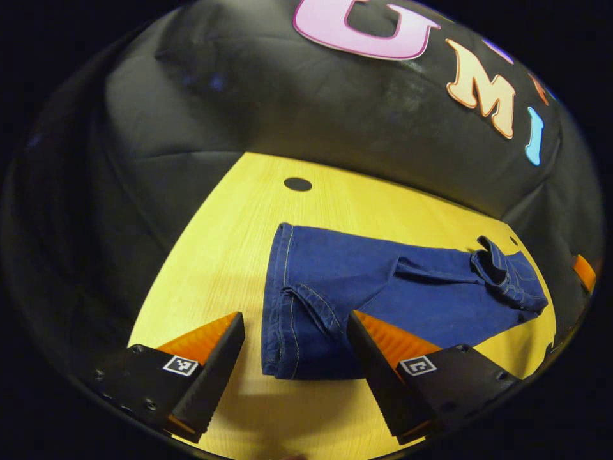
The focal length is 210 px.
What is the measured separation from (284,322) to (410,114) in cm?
50.5

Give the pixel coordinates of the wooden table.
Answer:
(211, 255)

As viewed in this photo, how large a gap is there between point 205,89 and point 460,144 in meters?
0.64

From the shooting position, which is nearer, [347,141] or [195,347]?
[195,347]

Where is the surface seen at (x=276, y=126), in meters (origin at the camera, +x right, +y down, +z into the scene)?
(-0.064, -0.263, 0.398)

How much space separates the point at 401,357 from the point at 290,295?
0.371ft

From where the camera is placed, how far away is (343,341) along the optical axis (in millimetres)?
144

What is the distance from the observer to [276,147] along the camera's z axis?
44.0 cm

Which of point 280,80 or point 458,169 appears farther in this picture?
point 458,169

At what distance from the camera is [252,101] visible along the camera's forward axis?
345 millimetres

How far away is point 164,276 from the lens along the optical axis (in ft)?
0.50

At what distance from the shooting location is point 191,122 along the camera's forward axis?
1.185 feet

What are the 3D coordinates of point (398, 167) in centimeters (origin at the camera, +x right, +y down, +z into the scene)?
(24.2, -18.7, 47.3)

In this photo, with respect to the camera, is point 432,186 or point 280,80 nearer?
point 280,80

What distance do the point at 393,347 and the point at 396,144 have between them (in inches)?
19.10

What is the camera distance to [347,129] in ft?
1.32

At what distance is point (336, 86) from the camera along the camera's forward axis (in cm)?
31.7

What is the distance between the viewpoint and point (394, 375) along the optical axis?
6.3 centimetres
